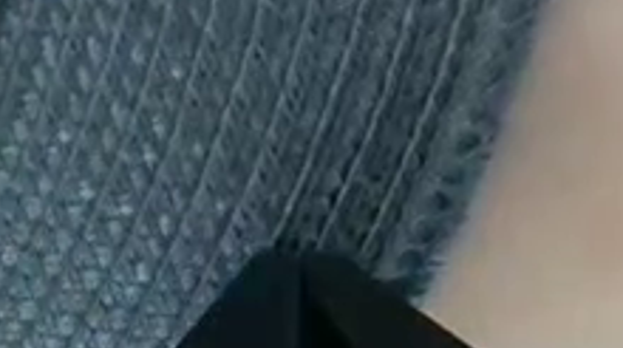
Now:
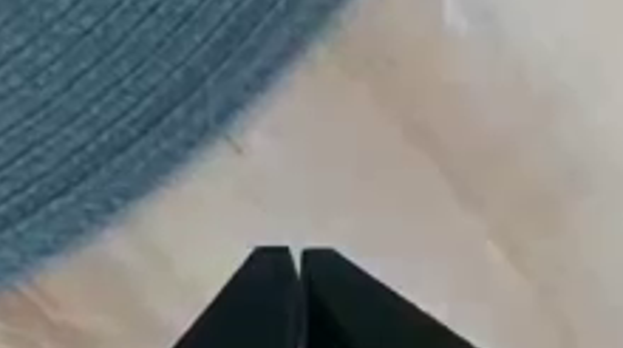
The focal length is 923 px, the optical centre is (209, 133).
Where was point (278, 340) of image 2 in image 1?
on the gripper
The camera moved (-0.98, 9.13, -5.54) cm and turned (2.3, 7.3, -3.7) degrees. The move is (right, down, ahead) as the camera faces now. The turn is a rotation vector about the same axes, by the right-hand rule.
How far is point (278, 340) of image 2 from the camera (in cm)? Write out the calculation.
Same point in image 1: it moves with the camera, so can't triangulate
Estimated depth ≈ 7.9 cm
